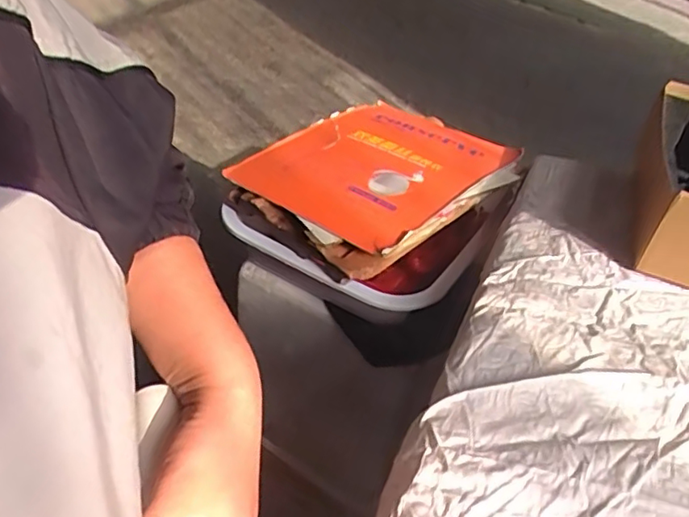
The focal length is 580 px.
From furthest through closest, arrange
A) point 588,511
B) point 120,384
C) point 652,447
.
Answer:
point 652,447
point 588,511
point 120,384

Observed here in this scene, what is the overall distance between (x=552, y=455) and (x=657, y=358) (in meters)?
0.15

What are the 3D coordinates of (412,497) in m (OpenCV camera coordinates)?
(0.043, 0.150, 0.361)

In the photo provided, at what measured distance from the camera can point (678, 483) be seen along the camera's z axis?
1.226 ft

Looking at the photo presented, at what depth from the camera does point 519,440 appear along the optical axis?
393 mm

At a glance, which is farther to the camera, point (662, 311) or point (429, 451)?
point (662, 311)

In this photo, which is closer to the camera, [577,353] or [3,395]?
[3,395]

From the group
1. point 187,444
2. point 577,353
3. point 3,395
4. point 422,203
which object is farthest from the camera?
point 422,203

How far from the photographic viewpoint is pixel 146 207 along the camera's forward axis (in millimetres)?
305

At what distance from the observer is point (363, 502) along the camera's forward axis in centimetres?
72.8

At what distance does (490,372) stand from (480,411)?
40 millimetres

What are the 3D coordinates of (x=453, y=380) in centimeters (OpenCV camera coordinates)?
(8.3, 9.2, 43.7)

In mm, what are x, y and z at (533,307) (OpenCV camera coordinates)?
(165, 43, 502)

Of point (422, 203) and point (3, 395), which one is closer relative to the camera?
point (3, 395)

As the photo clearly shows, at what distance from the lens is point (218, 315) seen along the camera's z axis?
352 millimetres

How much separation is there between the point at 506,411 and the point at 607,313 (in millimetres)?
157

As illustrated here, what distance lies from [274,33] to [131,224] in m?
2.27

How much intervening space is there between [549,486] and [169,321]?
10.19 inches

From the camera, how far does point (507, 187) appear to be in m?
0.71

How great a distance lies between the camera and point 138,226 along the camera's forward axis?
29.9cm

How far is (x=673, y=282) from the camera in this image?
53.9 centimetres

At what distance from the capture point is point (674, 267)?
53.4cm

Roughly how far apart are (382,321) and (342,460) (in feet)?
0.71
